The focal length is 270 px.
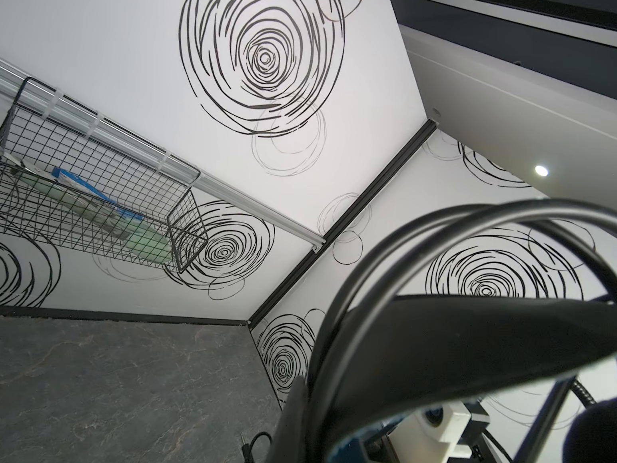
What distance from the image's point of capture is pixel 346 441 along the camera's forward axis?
61 millimetres

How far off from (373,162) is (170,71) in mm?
597

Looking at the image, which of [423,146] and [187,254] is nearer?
[187,254]

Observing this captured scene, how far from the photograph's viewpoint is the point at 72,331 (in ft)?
1.954

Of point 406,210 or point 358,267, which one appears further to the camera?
point 406,210

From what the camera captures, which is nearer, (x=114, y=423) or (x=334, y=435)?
(x=334, y=435)

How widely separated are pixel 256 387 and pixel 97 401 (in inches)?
16.34

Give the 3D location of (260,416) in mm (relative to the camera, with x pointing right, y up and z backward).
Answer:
(-135, -497, -767)

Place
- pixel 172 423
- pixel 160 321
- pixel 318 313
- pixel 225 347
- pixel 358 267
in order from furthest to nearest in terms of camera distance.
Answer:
1. pixel 318 313
2. pixel 225 347
3. pixel 160 321
4. pixel 172 423
5. pixel 358 267

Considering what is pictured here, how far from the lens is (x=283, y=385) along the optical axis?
932 millimetres

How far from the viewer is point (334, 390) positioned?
0.068 meters

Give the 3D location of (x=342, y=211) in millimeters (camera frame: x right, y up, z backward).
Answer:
(120, 65, -943)

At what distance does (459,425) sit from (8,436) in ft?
2.112

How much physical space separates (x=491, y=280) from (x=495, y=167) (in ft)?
0.974

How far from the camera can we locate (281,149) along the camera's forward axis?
0.663 meters

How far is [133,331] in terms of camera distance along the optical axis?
2.264ft

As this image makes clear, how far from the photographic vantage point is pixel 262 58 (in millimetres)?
515

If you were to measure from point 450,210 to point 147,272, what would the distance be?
778mm

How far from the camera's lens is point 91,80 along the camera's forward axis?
42.3cm

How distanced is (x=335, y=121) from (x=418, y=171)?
351 millimetres

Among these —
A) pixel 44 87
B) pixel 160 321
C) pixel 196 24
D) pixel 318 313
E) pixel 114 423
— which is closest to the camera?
pixel 44 87

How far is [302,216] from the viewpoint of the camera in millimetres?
855

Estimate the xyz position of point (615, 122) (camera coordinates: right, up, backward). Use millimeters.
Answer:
(1831, 608, -1538)
